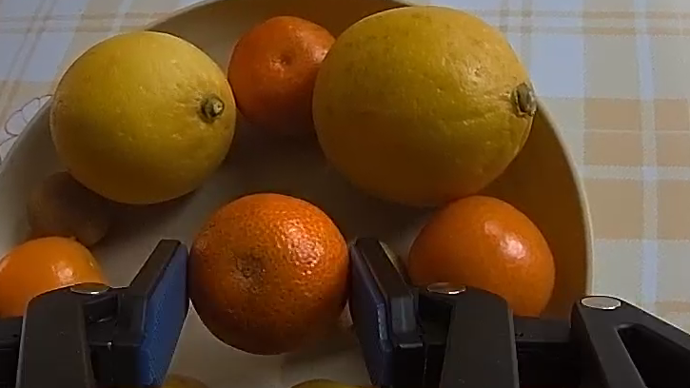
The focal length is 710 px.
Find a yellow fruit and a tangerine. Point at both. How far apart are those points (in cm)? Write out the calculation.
Yellow fruit: pixel (145, 110), depth ≈ 20.1 cm
Tangerine: pixel (271, 257), depth ≈ 13.5 cm
Gap in the image plane ≈ 4.4 cm
Depth gap = 20.1 - 13.5 = 6.6 cm
Distance = sqrt(gap in the image plane^2 + depth gap^2) = sqrt(4.4^2 + 6.6^2) = 7.9 cm
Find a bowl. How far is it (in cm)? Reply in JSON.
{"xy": [541, 184], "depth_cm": 18.1}
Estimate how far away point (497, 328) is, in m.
0.087
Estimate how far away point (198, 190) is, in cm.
23.6
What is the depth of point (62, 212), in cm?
22.2
